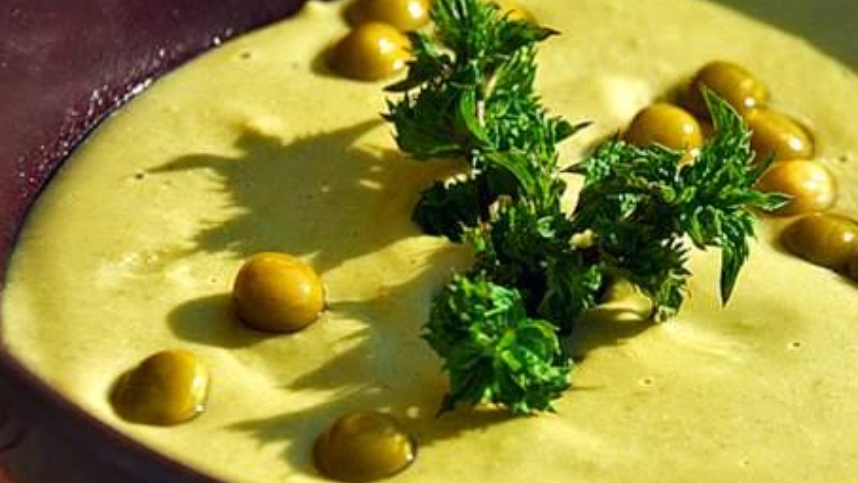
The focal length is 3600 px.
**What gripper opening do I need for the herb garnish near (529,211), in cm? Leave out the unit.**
3

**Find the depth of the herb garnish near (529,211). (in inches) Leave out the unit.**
12

